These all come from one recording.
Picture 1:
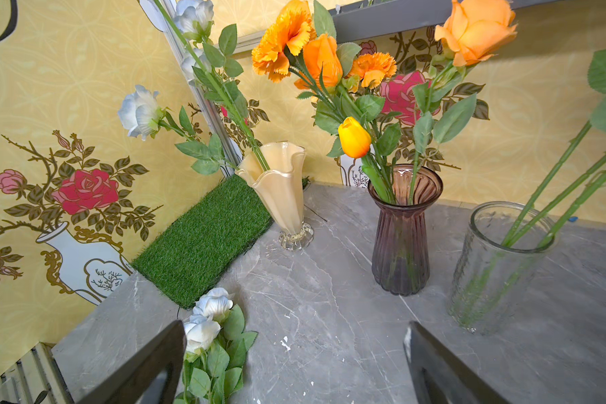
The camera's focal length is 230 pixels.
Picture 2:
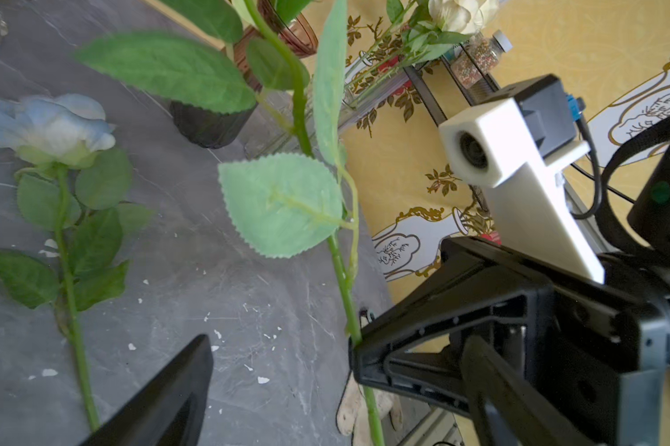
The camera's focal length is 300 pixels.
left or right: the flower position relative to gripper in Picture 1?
right
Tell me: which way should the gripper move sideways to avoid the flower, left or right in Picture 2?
right
